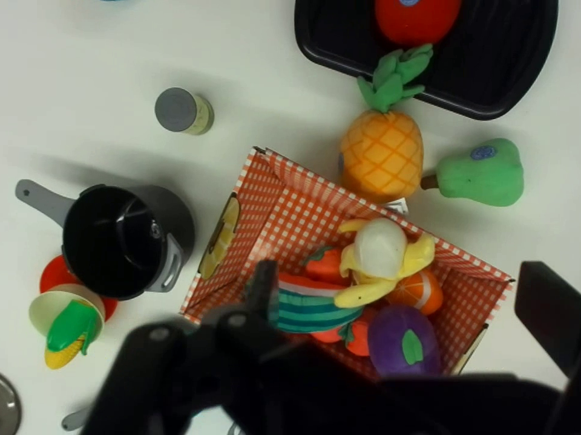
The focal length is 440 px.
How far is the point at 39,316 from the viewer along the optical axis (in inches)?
19.06

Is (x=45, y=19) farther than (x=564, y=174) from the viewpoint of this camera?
Yes

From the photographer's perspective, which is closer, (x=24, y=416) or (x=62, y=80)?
(x=62, y=80)

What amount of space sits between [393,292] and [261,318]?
1.172 ft

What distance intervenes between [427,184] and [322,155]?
0.118m

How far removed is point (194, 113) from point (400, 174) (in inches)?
8.23

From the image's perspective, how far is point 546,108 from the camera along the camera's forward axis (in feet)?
1.496

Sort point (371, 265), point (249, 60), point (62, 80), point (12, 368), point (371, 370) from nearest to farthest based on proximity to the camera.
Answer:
point (371, 265), point (371, 370), point (249, 60), point (62, 80), point (12, 368)

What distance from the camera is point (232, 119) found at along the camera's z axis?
19.67 inches

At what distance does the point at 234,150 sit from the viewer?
0.504m

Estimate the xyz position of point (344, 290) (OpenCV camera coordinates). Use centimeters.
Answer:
(4.8, 6.5, 39.3)

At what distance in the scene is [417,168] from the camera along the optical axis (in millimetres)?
420

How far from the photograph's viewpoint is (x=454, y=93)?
45.2cm

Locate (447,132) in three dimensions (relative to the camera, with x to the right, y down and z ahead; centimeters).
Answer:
(16.9, -9.2, 47.1)

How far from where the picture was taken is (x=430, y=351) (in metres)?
0.396

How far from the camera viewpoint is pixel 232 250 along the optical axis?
1.506ft

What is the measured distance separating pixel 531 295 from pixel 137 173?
1.519 ft

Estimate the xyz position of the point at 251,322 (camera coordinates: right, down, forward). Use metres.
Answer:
(-0.010, 0.027, 0.115)

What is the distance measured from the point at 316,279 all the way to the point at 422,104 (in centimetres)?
21.8

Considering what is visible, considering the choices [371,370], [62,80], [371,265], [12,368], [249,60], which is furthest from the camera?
[12,368]

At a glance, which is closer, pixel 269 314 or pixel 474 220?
pixel 269 314

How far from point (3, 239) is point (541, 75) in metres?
0.643

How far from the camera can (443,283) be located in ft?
1.567
